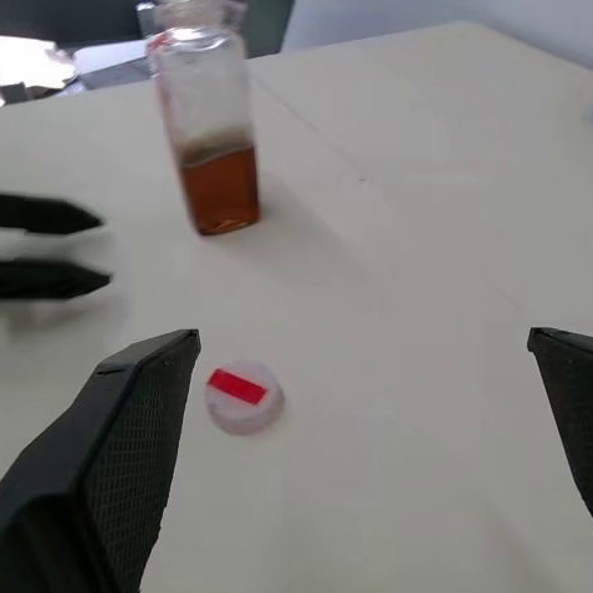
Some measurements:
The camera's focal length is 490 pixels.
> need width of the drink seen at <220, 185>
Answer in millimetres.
54mm
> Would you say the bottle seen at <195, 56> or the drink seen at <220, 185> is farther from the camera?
the drink
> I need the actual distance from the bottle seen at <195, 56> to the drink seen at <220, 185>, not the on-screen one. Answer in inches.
3.6in
